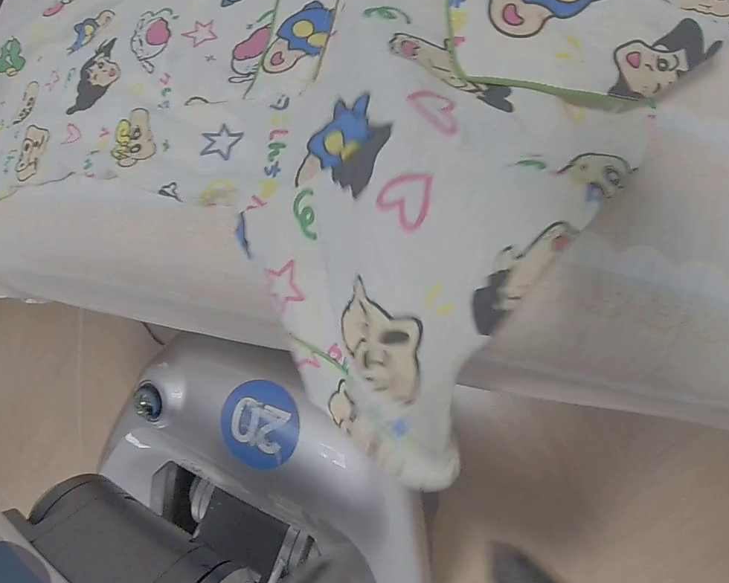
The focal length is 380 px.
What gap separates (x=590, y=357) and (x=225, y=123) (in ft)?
0.731

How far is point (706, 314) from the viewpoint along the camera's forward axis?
0.138 metres

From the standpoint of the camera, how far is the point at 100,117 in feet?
0.808

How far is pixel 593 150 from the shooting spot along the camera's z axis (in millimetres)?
155

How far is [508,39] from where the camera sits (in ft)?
0.505

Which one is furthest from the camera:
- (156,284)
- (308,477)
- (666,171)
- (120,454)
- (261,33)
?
(120,454)

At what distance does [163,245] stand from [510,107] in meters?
0.208

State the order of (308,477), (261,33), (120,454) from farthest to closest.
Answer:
(120,454), (308,477), (261,33)

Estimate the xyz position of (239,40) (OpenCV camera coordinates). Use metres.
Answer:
(-0.077, -0.152, 0.213)

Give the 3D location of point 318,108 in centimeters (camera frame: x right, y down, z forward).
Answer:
(-2.3, -8.6, 17.8)

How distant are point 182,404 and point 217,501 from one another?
159 mm

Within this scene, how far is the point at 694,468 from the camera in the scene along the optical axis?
451mm

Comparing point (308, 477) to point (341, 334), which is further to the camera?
point (308, 477)

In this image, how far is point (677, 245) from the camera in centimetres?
14.3

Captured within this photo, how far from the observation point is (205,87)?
21.5cm

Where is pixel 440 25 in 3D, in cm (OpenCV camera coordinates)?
(3.2, -12.6, 16.4)

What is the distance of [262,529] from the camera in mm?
441

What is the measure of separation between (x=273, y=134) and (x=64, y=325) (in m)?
1.006

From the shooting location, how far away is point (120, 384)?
78.2 centimetres

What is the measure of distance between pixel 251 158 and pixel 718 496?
31.84 inches

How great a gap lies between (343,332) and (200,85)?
0.573 feet

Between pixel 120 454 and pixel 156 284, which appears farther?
pixel 120 454
